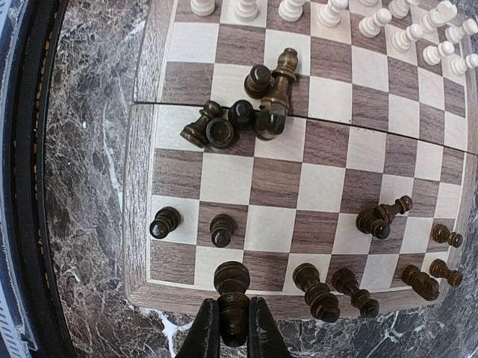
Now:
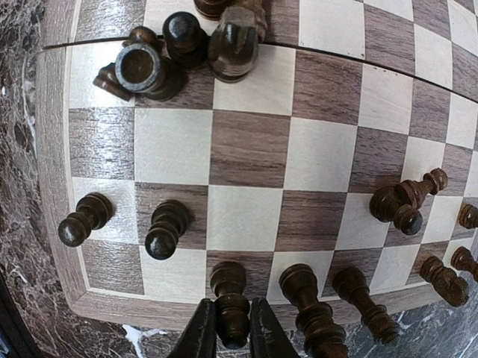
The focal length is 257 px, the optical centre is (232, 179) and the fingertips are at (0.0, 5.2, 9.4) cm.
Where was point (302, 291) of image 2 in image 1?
[308, 280]
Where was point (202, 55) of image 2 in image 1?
[250, 123]
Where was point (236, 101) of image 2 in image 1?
[268, 152]
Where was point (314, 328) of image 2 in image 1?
[315, 296]
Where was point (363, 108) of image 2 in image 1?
[349, 156]
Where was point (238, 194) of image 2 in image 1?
[267, 211]
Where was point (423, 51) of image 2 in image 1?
[395, 112]
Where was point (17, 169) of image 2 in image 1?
[91, 187]
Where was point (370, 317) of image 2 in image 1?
[356, 297]
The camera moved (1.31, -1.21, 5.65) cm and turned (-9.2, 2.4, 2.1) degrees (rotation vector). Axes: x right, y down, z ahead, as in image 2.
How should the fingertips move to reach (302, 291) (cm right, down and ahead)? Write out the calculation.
In image 1: (308, 280)
Lens distortion: significant, but it mostly cancels in the depth
With the camera's turn undone = (308, 280) rotated by (9.2, -2.4, -2.1) degrees = (296, 232)
Disparity in y = 232 - 291 = -59 px
Pixels from centre = 232 - 179 = 53 px
Depth = (focal length * move down - pixels from centre * move ahead) / disparity = (257 * (-1.21) - 53 * 5.65) / (-59) = (-310.97 - 299.45) / (-59) = -610.42 / (-59) = 10.3 cm
Right of the camera ≈ 3.1 cm
Down from the camera ≈ 5.0 cm
From the fingertips = (right, down, depth) - fingertips = (3.1, 5.0, 10.3) - (0.0, 5.2, 9.4) = (3.1, -0.2, 0.9) cm
Between the fingers? maybe
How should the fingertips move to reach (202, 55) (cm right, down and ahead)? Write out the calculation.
In image 1: (250, 123)
Lens distortion: significant, but it mostly cancels in the depth
With the camera's turn undone = (250, 123) rotated by (9.2, -2.4, -2.1) degrees = (237, 77)
Disparity in x = 237 - 202 = 35 px
Pixels from centre = 237 - 232 = 5 px
Depth = (focal length * move right - pixels from centre * move ahead) / disparity = (257 * 1.31 - 5 * 5.65) / 35 = (336.67 - 28.25) / 35 = 308.42 / 35 = 8.8 cm
Right of the camera ≈ -1.1 cm
Down from the camera ≈ -4.7 cm
From the fingertips = (right, down, depth) - fingertips = (-1.1, -4.7, 8.8) - (0.0, 5.2, 9.4) = (-1.1, -9.9, -0.6) cm
Between the fingers? no
